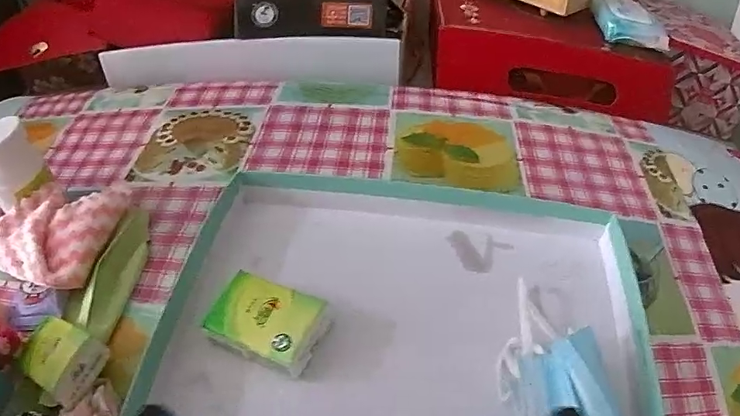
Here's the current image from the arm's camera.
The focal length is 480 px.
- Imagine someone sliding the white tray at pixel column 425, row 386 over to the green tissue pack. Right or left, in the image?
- left
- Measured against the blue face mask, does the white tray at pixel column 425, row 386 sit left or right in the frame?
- left
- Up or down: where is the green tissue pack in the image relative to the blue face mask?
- up
